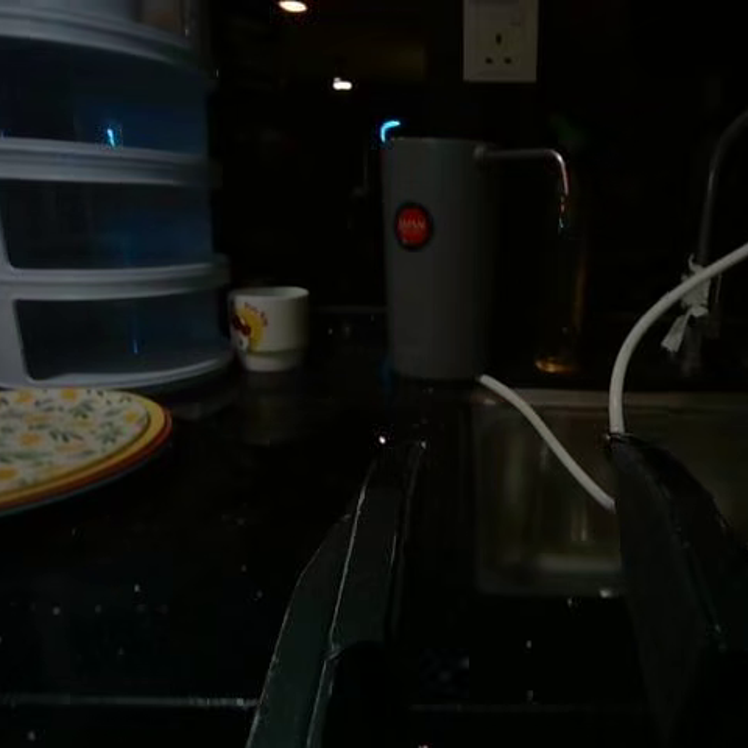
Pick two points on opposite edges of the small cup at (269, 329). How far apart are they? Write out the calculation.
True size ≈ 7.7 cm
Endpoints: (231, 329), (306, 329)
Size in pixels = 306 - 231 = 75 px
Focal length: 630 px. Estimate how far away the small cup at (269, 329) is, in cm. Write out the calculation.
Distance = focal length · true size / size in pixels = 630 · 7.7 / 75 = 64.7 cm
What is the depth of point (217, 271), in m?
0.636
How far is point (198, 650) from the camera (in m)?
0.257
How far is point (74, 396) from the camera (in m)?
0.499
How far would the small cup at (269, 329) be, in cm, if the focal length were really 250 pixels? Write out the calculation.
Distance = focal length · true size / size in pixels = 250 · 7.7 / 75 = 25.7 cm
